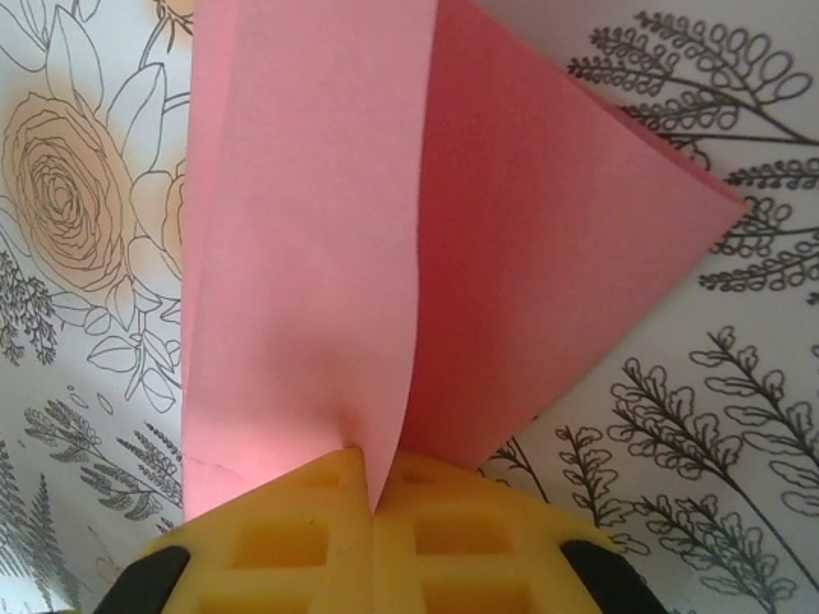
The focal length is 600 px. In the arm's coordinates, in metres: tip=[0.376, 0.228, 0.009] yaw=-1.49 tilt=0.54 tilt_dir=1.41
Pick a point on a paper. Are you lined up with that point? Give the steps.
Paper: at (316, 189)
Spot straight below the gripper: (375, 472)
Offset right in the image ≈ -0.004 m
Offset up in the image ≈ 0.046 m
Image right, in the arm's axes = (cos(yaw), sin(yaw)) = (cos(-1.49), sin(-1.49)) = (0.081, -0.997)
Image up, in the arm's axes = (-sin(yaw), cos(yaw)) = (0.997, 0.081)
Move = offset right × image right + offset up × image up = -0.004 × (0.081, -0.997) + 0.046 × (0.997, 0.081) = (0.046, 0.008) m
New position = tip + move = (0.376, 0.228) + (0.046, 0.008) = (0.422, 0.236) m
Distance to move = √(0.046² + 0.008²) = 0.047 m
Lined up (within 0.02 m)? 0.047 ≥ 0.02, so no
